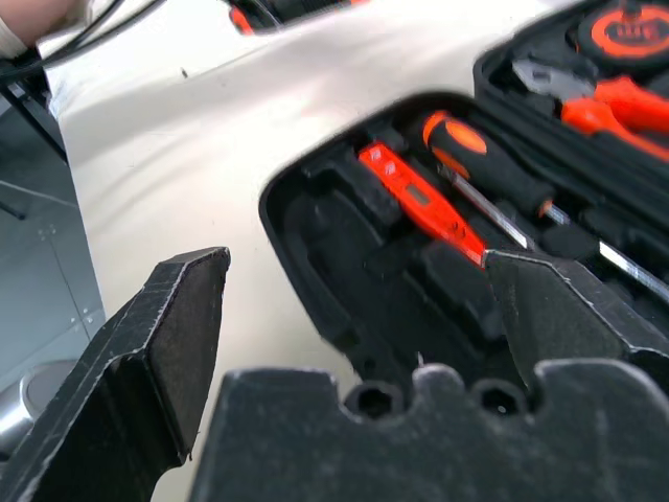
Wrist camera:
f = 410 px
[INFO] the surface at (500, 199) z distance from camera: 205mm.
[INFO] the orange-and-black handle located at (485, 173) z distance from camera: 208mm.
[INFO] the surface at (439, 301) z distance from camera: 184mm.
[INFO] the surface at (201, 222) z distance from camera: 258mm.
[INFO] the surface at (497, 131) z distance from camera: 221mm.
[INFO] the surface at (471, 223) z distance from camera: 197mm.
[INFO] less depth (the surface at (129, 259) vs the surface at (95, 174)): The surface at (129, 259).
